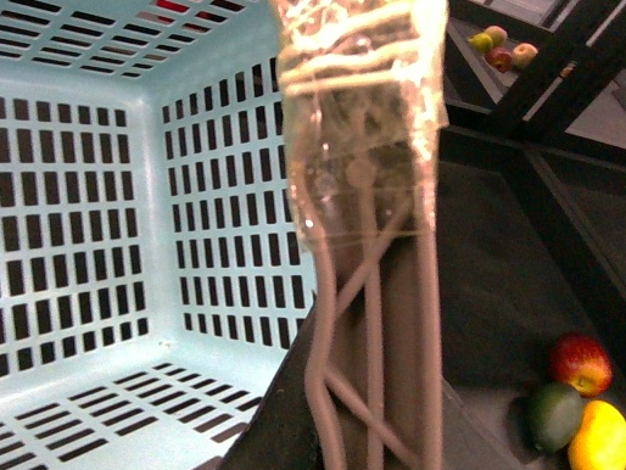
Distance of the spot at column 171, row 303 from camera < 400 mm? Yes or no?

yes

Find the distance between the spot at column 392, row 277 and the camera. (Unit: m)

The depth is 0.066 m.

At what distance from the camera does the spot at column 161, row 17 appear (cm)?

Its depth is about 26.0 cm.

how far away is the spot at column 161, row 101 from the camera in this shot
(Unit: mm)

That's 332 mm.

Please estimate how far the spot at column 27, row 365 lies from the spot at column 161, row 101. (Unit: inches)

7.4 in

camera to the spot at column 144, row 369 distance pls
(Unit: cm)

It's about 31.1 cm away.

